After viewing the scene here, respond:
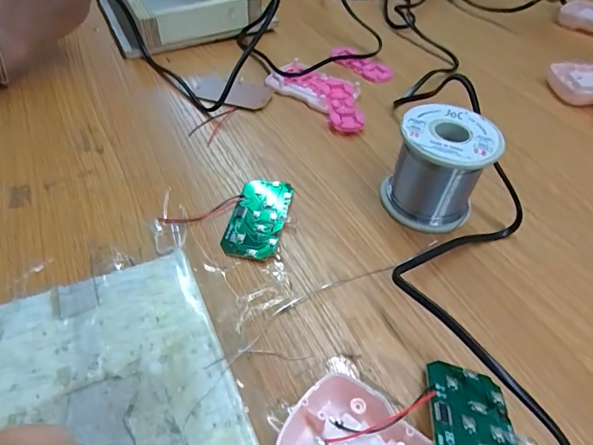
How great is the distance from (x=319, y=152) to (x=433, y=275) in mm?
141

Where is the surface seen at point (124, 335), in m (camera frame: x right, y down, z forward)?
(-0.095, 0.062, 0.236)

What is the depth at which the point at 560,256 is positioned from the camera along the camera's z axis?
0.999ft

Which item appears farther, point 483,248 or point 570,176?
point 570,176

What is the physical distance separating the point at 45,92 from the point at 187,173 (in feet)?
0.61

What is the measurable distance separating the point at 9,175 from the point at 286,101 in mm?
248

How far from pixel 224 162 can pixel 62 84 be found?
0.649ft

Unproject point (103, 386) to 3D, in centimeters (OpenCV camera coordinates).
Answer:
(-9.8, 8.3, 21.7)

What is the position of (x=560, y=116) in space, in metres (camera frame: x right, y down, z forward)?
(0.249, -0.101, 0.433)

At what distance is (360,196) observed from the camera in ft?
1.09

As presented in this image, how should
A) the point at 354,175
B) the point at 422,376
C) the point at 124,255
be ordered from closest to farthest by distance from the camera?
1. the point at 422,376
2. the point at 124,255
3. the point at 354,175

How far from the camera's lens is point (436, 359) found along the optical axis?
247 mm

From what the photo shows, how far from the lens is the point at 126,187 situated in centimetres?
31.5

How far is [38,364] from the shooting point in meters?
0.22

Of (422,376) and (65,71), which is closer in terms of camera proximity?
(422,376)

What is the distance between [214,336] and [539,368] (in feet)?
0.57

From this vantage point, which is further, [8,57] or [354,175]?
[8,57]

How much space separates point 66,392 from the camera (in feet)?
0.70

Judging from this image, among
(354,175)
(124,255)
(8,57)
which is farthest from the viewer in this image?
(8,57)

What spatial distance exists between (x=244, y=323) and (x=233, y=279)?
3.2cm

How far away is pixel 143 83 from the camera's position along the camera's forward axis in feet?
1.42

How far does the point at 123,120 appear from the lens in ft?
1.24

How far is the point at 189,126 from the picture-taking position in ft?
1.25
